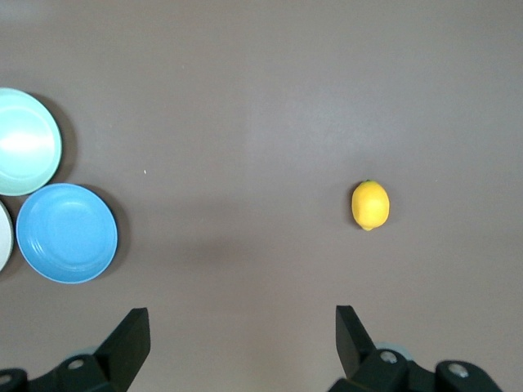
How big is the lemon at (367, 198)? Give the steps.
Real size ≈ 8.2 cm
Opposite edges: (361, 183), (378, 225)
Size in pixels = √((378 − 361)² + (225 − 183)²) = 45 px
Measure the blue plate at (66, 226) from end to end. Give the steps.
Real size ≈ 19.4 cm
Opposite edges: (16, 233), (117, 233)
Size in pixels = 117 − 16 = 101 px
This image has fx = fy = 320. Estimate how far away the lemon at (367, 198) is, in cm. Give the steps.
Distance from the camera = focal length × real size ÷ size in pixels = 320 × 8.2 ÷ 45 = 58.3 cm
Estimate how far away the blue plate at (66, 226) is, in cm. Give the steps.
Distance from the camera = focal length × real size ÷ size in pixels = 320 × 19.4 ÷ 101 = 61.5 cm
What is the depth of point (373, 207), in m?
0.553
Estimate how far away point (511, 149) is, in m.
0.589
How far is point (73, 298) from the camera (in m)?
0.645
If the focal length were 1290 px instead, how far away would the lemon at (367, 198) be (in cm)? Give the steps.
Distance from the camera = focal length × real size ÷ size in pixels = 1290 × 8.2 ÷ 45 = 235.1 cm
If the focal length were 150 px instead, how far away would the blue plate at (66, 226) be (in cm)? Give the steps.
Distance from the camera = focal length × real size ÷ size in pixels = 150 × 19.4 ÷ 101 = 28.8 cm
